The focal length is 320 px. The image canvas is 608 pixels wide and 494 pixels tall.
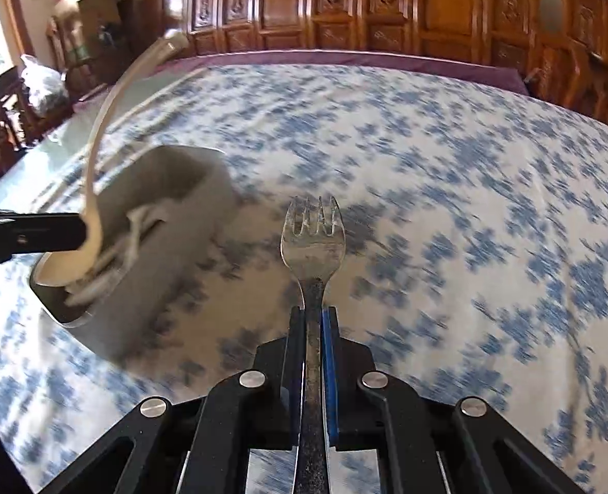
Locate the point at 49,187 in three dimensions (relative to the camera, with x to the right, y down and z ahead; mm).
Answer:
(-447, -101, 418)

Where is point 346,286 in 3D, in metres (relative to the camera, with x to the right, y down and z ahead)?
(0.031, 0.029, 0.230)

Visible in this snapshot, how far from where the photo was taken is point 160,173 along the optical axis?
328 mm

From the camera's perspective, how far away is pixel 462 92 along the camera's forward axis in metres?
0.456

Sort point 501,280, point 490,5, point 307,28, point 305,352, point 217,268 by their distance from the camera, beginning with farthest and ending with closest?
point 307,28 > point 490,5 > point 217,268 > point 501,280 > point 305,352

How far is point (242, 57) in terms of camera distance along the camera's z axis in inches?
46.07

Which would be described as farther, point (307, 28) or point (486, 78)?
point (307, 28)

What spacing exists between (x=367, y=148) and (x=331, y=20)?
1.060 meters

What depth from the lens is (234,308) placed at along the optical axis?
0.750 ft

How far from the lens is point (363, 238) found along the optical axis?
0.260 metres

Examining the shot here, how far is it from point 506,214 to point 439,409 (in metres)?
0.254

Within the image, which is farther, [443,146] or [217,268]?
[443,146]

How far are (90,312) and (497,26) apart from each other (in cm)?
131.9

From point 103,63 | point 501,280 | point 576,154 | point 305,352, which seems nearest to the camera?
point 305,352

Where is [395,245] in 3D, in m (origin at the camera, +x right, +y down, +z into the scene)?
(0.074, -0.001, 0.250)

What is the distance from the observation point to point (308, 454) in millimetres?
65

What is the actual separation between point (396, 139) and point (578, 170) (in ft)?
0.850

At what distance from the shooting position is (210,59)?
4.069ft

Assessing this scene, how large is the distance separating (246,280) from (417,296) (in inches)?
5.10

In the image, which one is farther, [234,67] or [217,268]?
[234,67]

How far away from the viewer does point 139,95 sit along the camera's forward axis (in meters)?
0.668

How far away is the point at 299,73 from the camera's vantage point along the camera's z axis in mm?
567

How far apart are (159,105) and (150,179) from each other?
0.352 m
